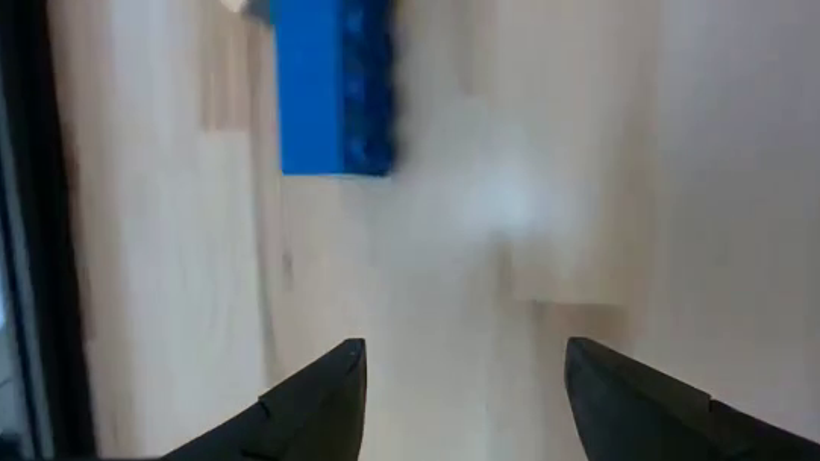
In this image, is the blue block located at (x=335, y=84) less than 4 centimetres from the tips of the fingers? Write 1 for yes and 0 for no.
0

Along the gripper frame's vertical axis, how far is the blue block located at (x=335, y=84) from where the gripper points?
up by 5.9 centimetres

